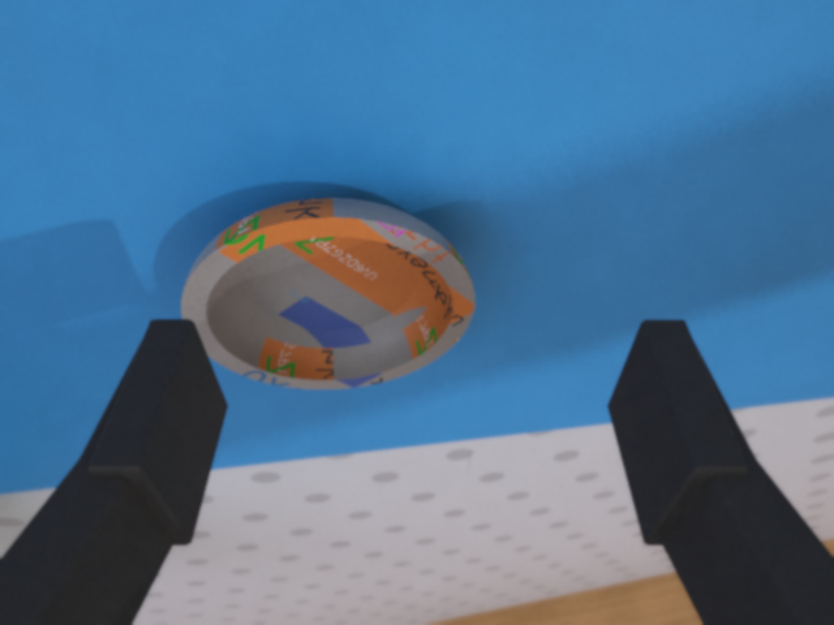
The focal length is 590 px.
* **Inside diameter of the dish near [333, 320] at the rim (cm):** 5
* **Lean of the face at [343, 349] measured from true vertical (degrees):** 39
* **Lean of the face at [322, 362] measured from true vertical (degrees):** 22
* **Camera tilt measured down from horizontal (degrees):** 35
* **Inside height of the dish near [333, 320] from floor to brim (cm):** 1
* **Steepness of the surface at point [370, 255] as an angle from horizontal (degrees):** 0
